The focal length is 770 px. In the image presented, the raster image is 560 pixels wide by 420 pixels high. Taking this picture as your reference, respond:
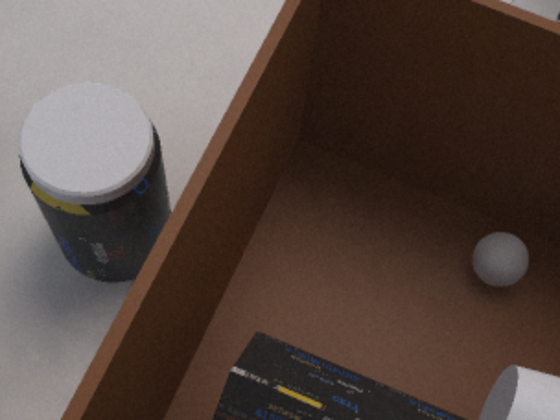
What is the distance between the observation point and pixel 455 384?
1.883 feet

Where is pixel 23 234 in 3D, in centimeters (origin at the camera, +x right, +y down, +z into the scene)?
(-20.0, 2.0, 60.9)

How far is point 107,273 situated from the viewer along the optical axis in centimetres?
57.3

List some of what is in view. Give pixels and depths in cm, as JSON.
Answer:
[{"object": "ball", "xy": [500, 258], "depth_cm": 57.8}, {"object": "jar", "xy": [96, 177], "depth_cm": 47.2}]

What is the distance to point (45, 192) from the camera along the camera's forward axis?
0.480 meters

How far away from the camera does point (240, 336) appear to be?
580mm

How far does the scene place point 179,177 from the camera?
0.639 metres

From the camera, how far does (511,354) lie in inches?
23.10

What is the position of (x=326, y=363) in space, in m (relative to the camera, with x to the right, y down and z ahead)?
(0.029, 0.094, 0.467)

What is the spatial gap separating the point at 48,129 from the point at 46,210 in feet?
0.172

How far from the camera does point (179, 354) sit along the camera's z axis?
51.1 centimetres

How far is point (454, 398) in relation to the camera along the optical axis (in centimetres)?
56.9
